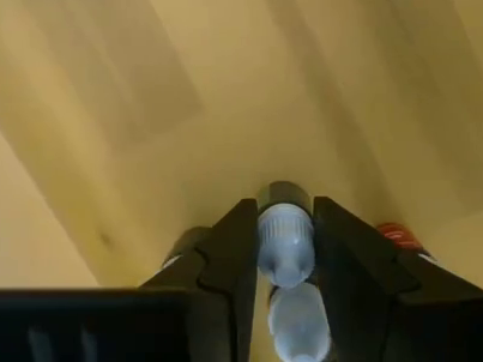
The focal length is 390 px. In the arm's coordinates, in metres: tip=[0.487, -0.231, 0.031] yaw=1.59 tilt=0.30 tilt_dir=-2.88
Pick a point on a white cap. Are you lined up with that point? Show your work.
White cap: at (287, 253)
Where the gripper would land: (289, 217)
Offset right in the image: about -0.001 m
Offset up in the image: about -0.003 m
Image right, in the arm's axes = (cos(yaw), sin(yaw)) = (cos(1.59), sin(1.59)) = (-0.019, 1.000)
Image up, in the arm's axes = (-sin(yaw), cos(yaw)) = (-1.000, -0.019)
Move = offset right * image right + offset up * image up = -0.001 * (-0.019, 1.000) + (-0.003) * (-1.000, -0.019) = (0.003, -0.001) m
Goal = tip + move = (0.487, -0.231) + (0.003, -0.001) = (0.490, -0.232) m
Distance to move = sqrt(0.003^2 + (-0.001)^2) = 0.003 m
Lined up (within 0.02 m)? 0.003 < 0.02, so yes
